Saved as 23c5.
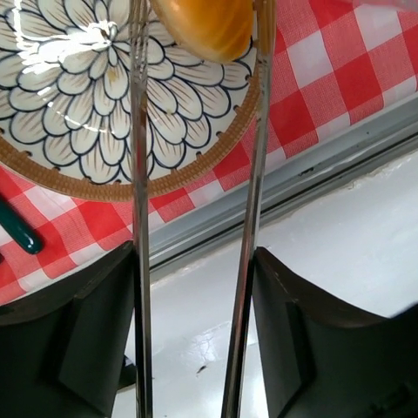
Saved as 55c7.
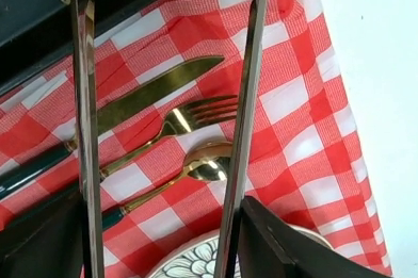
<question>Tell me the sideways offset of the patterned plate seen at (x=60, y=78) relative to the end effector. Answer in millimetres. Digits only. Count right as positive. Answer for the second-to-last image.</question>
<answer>-93</answer>
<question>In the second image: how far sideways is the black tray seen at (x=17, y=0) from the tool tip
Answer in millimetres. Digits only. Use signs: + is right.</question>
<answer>-78</answer>
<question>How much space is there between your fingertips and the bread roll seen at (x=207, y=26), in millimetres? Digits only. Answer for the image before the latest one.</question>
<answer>125</answer>
